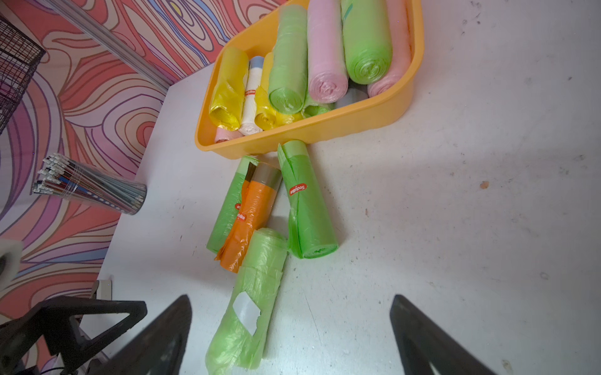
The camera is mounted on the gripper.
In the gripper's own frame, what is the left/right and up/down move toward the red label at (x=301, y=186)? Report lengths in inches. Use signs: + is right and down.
(0.5, 1.2)
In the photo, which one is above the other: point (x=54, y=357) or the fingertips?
the fingertips
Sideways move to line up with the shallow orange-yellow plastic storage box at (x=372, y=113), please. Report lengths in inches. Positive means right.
3.5
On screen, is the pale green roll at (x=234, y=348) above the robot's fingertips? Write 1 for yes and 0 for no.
0
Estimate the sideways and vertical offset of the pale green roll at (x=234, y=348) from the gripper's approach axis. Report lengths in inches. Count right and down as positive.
(-2.5, 6.8)
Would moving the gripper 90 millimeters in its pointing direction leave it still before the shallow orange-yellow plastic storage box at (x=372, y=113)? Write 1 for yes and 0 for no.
1
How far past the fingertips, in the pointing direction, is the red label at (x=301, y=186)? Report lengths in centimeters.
17.5
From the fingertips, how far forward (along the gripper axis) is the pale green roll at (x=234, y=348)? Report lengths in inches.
3.0
